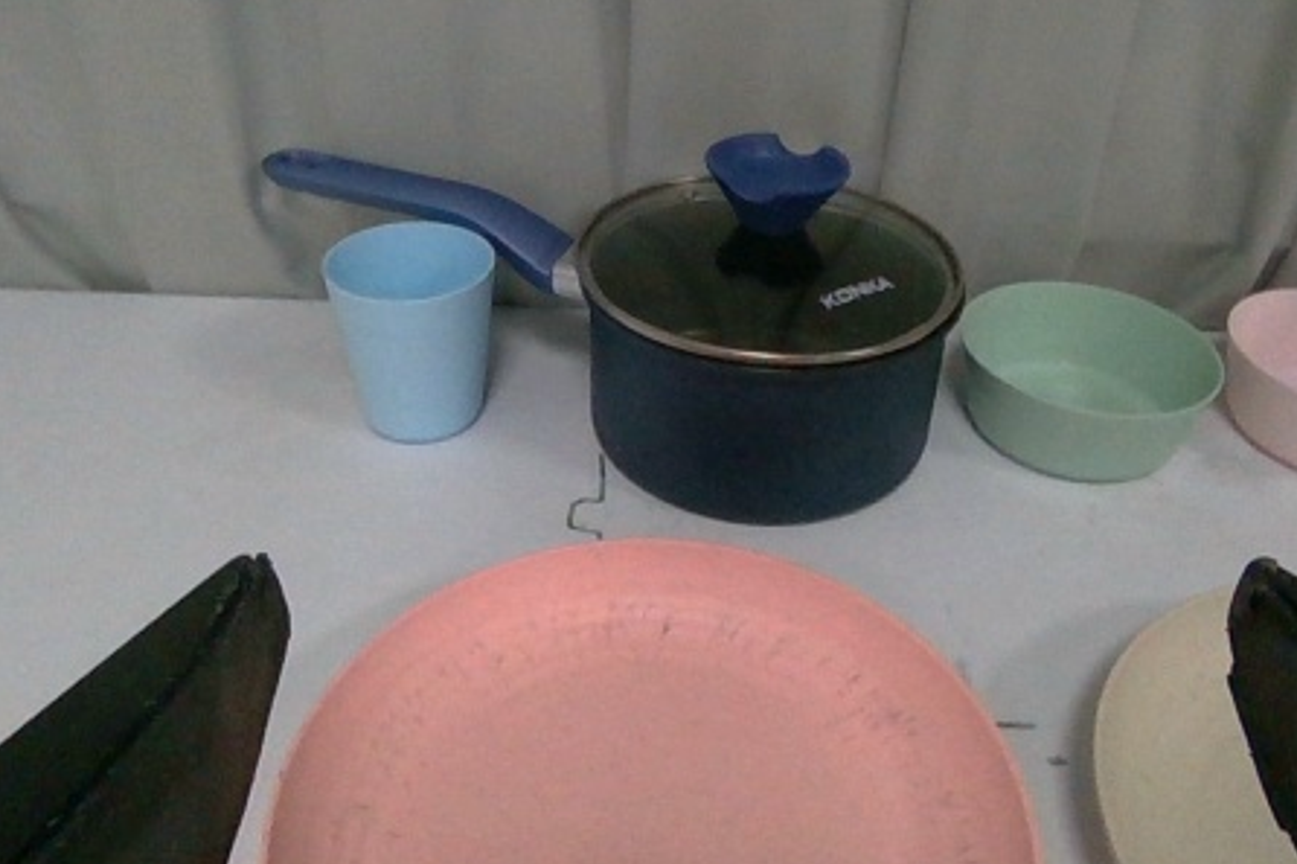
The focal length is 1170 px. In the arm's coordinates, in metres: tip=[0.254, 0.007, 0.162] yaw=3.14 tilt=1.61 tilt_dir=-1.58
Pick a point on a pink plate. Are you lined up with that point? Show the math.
Pink plate: pixel (652, 784)
Where the gripper would land, going straight down: below the image
Error right in the image ~ 0.010 m
Error up in the image ~ 0.187 m
Image right, in the arm's axes = (cos(yaw), sin(yaw)) = (cos(3.14), sin(3.14)) = (-1.000, 0.002)
Image up, in the arm's axes = (-sin(yaw), cos(yaw)) = (-0.002, -1.000)
Move = error right * image right + error up * image up = 0.010 * (-1.000, 0.002) + 0.187 * (-0.002, -1.000) = (-0.010, -0.187) m
Target = tip + move = (0.254, 0.007) + (-0.010, -0.187) = (0.244, -0.180) m
Distance to move = sqrt((-0.010)**2 + (-0.187)**2) = 0.187 m
Lined up (within 0.02 m)? 0.187 >= 0.02, so no
